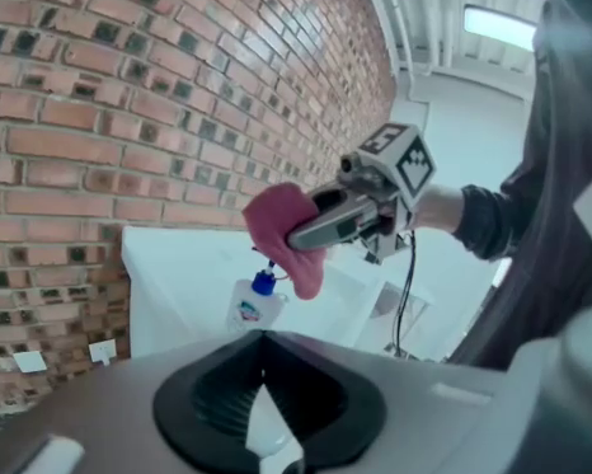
(1) is the spot at pixel (374, 90) nearer to camera compared to the spot at pixel (172, 341)
Solution: no
(2) depth from camera for the spot at pixel (394, 205)
Solution: 19.6 cm
(3) How far back from the lens is the spot at pixel (367, 182)?
Solution: 21.2 cm
(4) Tell me the distance from the camera to the spot at pixel (398, 198).
Solution: 19.1 cm
(5) What's the distance from my viewpoint to the spot at pixel (291, 266)?
Solution: 21.0 cm
(6) Tell me the distance from the camera to the spot at pixel (154, 189).
Solution: 38.1 cm
